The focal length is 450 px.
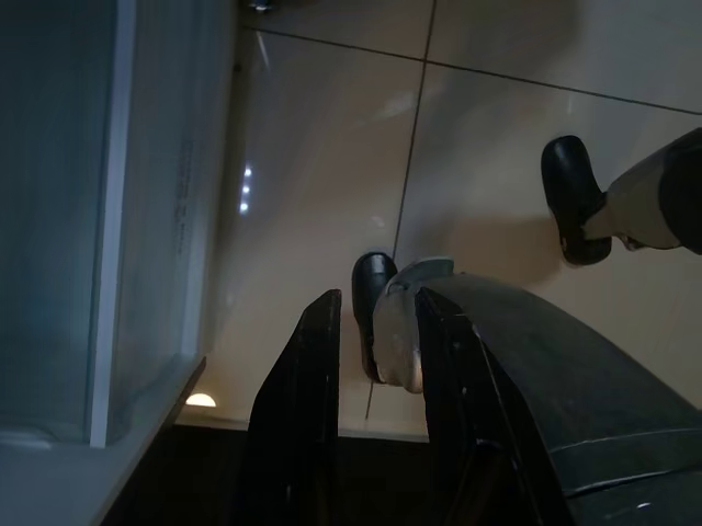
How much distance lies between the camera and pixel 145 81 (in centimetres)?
30.7

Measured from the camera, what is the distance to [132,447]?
351 millimetres

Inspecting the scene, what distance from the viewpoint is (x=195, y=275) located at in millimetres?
544

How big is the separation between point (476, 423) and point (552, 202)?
2.105 feet

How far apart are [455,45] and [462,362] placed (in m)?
0.62

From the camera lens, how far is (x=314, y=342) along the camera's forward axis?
0.09 meters

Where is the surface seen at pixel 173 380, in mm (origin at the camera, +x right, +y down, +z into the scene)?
(-202, 134, 492)

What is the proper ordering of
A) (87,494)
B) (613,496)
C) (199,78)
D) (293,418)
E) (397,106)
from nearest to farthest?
(293,418), (613,496), (87,494), (199,78), (397,106)

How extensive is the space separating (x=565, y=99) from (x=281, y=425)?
689 mm

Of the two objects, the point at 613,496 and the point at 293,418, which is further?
the point at 613,496

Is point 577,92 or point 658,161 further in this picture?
point 577,92

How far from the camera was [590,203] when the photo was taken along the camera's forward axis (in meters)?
0.60

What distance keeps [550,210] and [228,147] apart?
466 mm

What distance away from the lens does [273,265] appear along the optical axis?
59.7cm

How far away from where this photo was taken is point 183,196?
44.8 centimetres

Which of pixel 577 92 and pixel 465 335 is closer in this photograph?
pixel 465 335

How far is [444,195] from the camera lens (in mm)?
629

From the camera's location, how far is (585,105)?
0.63m

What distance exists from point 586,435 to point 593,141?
2.108 feet

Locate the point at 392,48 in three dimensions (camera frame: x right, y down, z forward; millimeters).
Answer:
(50, -285, 593)

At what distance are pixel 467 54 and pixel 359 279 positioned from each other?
1.137ft

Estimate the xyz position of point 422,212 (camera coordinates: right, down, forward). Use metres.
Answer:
(0.096, -0.070, 0.632)

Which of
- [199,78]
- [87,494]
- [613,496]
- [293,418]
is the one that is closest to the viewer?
[293,418]
